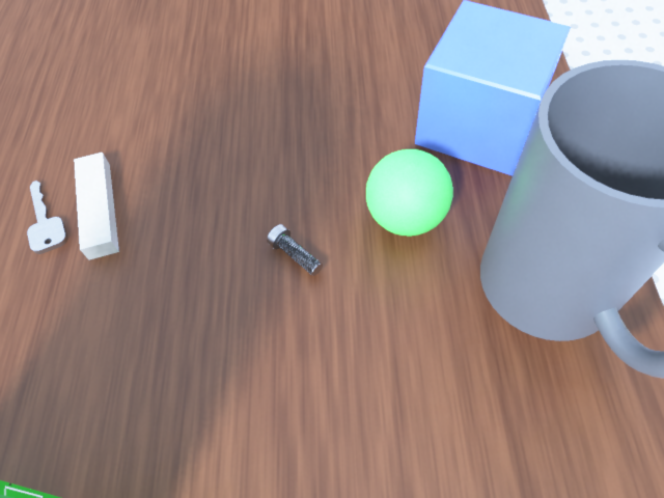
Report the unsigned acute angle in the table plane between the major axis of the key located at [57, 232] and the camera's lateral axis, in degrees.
65

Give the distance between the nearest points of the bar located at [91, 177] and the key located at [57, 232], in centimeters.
1.0

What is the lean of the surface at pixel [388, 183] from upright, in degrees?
52

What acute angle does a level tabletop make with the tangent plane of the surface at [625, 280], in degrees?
90

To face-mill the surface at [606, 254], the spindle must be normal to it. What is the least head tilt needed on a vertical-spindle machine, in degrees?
90

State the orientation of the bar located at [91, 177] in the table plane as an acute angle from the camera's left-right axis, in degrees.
73

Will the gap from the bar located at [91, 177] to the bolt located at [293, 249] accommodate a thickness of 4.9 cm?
Yes.

